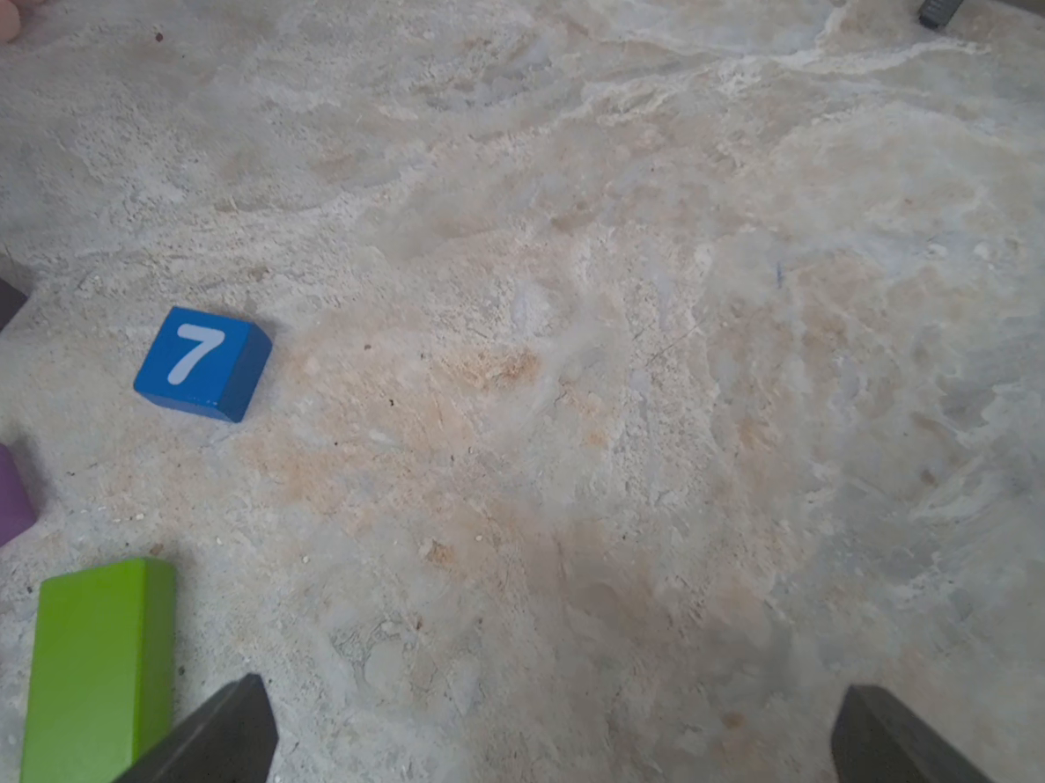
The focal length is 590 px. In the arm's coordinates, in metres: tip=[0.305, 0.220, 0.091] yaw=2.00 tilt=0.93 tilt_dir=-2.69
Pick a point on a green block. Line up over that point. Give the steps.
Green block: pixel (97, 717)
Going straight down, the gripper lands at: (562, 700)
Gap right in the picture ≈ -0.122 m
Gap up in the picture ≈ -0.005 m
Picture right, in the arm's axes = (cos(yaw), sin(yaw)) = (cos(2.00), sin(2.00)) = (-0.416, 0.909)
Picture up, in the arm's axes = (-sin(yaw), cos(yaw)) = (-0.909, -0.416)
Move = gap right * picture right + gap up * picture up = -0.122 * (-0.416, 0.909) + (-0.005) * (-0.909, -0.416) = (0.055, -0.109) m
New position = tip + move = (0.305, 0.220) + (0.055, -0.109) = (0.360, 0.111) m
Length of the move = sqrt(0.055^2 + (-0.109)^2) = 0.122 m
Lined up already (within 0.02 m)? 0.122 >= 0.02, so no
